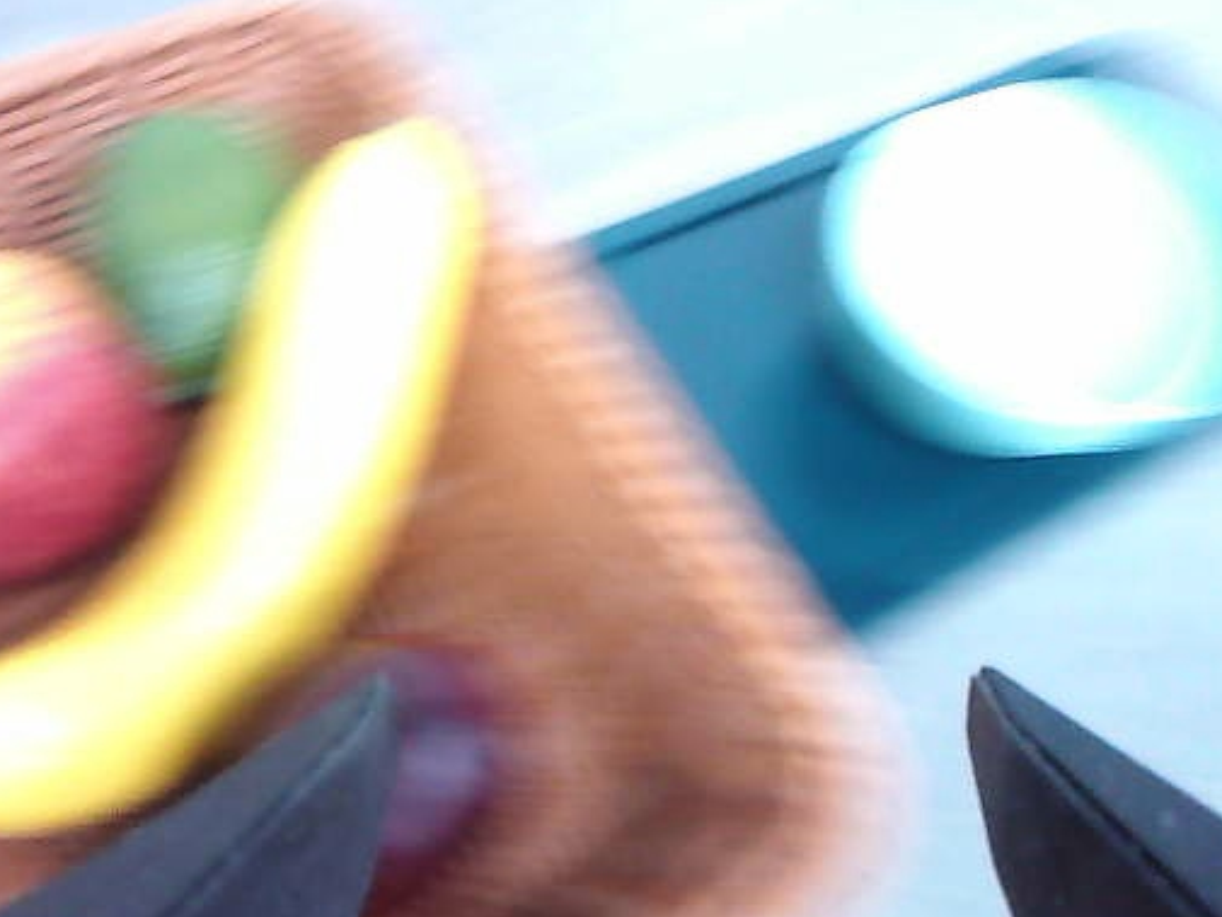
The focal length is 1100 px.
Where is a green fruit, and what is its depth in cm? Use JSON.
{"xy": [185, 223], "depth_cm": 27.5}
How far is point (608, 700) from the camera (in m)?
0.28
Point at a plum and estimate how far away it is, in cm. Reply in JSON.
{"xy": [439, 768], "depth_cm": 21.8}
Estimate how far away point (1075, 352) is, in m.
0.36
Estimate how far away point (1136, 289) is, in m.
0.38
